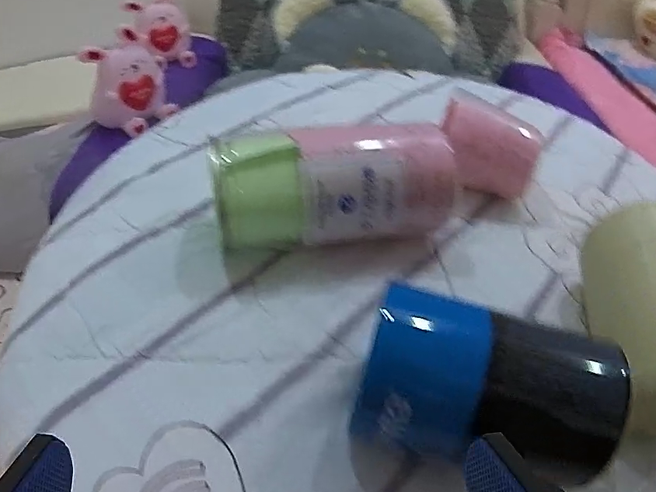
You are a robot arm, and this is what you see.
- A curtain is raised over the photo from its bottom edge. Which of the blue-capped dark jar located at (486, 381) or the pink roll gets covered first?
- the blue-capped dark jar
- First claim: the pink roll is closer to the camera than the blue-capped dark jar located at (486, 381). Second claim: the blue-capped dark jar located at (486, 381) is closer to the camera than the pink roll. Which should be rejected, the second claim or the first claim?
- the first claim
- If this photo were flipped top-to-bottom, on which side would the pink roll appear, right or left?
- right
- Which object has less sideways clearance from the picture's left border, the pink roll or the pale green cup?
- the pink roll
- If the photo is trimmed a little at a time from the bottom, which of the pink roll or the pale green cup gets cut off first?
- the pale green cup
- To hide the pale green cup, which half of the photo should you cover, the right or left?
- right
